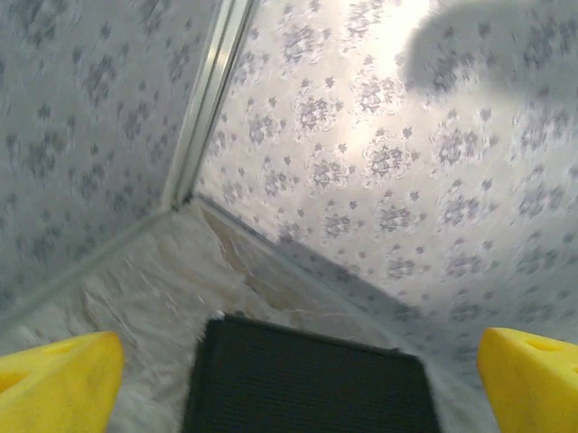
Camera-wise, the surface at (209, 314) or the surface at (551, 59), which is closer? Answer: The surface at (551, 59).
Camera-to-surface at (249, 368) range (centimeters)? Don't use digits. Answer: Thirty-seven centimetres.
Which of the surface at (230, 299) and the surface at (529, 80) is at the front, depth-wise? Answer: The surface at (529, 80).
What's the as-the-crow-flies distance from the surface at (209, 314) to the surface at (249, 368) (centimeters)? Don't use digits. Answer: Twelve centimetres.
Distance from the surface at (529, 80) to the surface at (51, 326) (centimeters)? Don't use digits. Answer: Fifty-seven centimetres.
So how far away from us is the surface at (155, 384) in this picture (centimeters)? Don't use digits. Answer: Thirty-eight centimetres.
